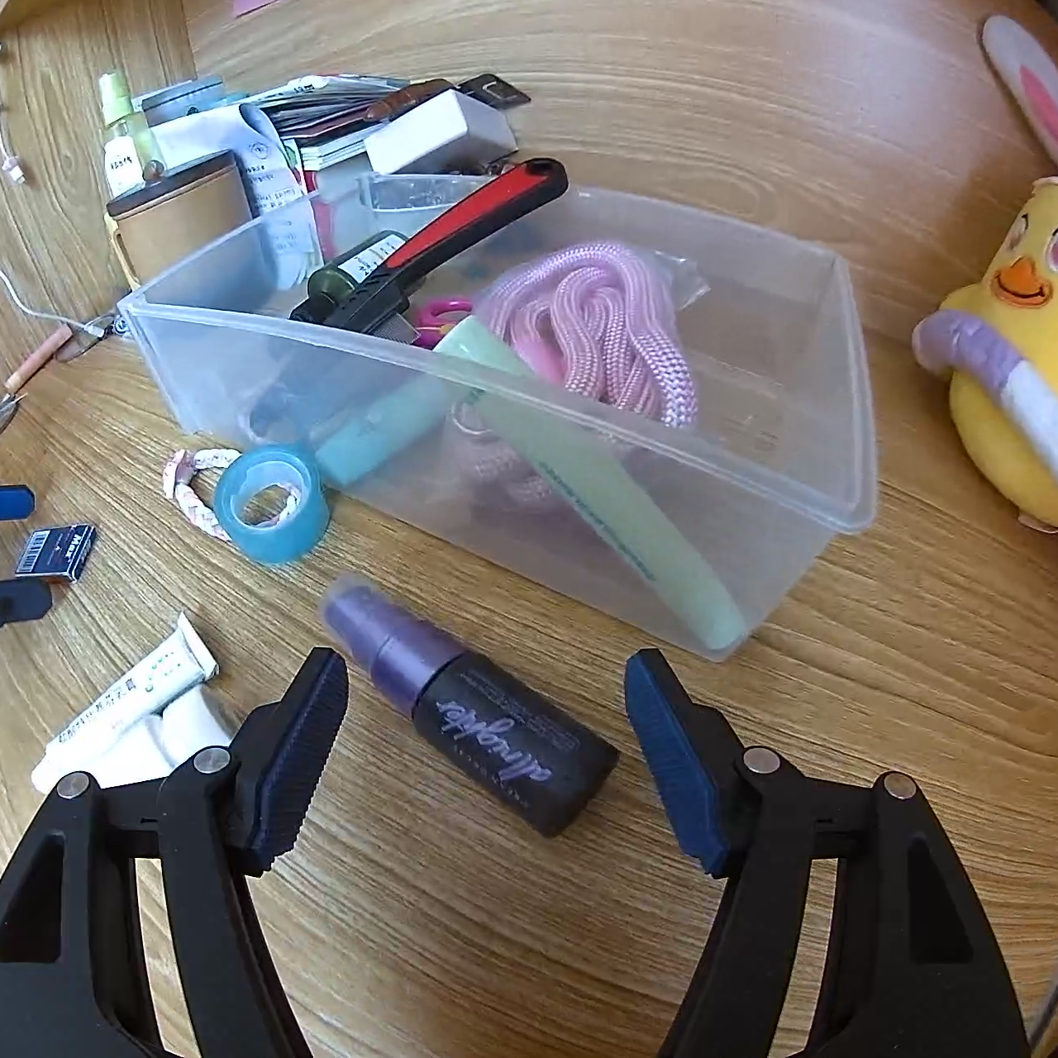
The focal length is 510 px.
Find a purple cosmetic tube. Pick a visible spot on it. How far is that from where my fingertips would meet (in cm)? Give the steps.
Where the fingertips would meet: pixel (486, 673), depth ≈ 12.9 cm
Purple cosmetic tube: pixel (540, 761), depth ≈ 9.7 cm
Ahead = object depth - fingertip depth = 9.7 - 12.9 = -3.2 cm
Right of the fingertips ≈ 1.1 cm
Down from the fingertips ≈ 1.0 cm
Total distance = sqrt(ahead^2 + right^2 + down^2) = sqrt((-3.2)^2 + 1.1^2 + 1.0^2) = 3.5 cm
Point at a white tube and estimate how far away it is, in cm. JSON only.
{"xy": [178, 664], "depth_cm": 13.3}
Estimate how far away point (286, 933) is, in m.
0.093
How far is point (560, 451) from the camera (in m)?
0.103
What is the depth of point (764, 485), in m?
0.079
